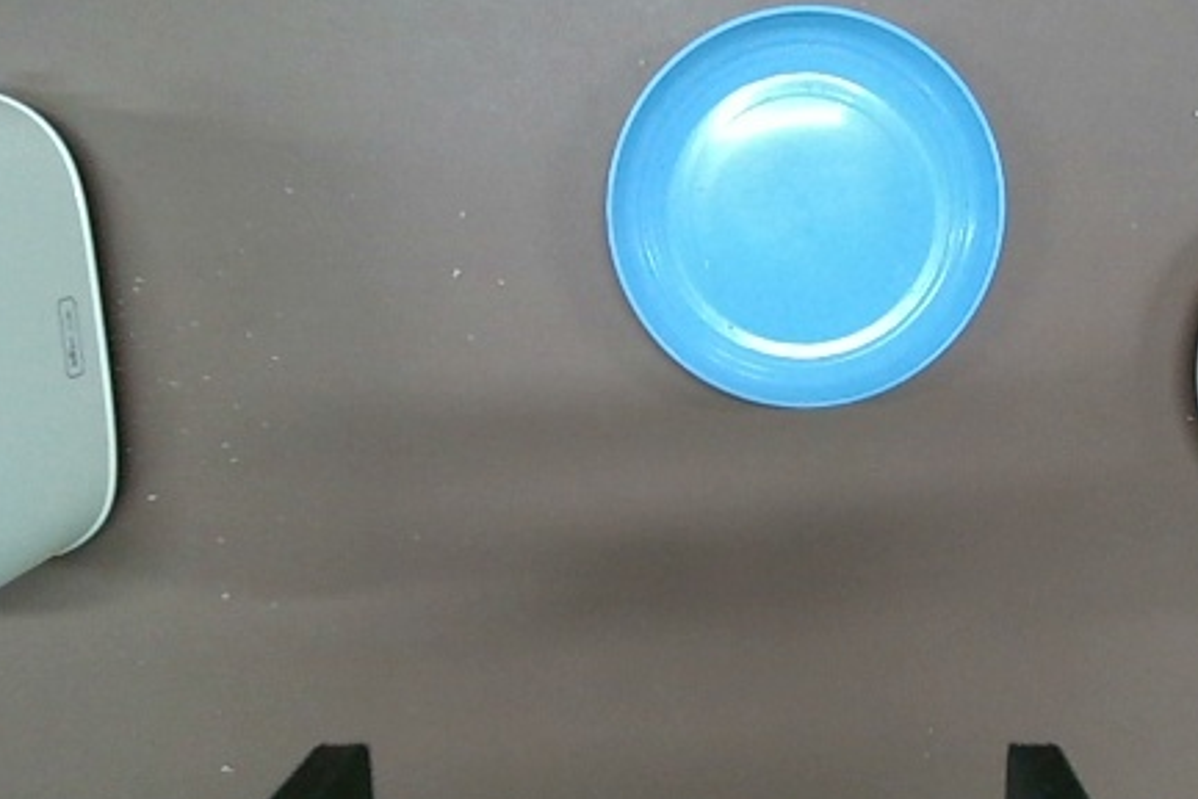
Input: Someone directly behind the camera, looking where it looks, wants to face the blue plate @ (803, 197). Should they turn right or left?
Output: right
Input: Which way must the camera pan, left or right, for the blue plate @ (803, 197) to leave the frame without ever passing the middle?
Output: left
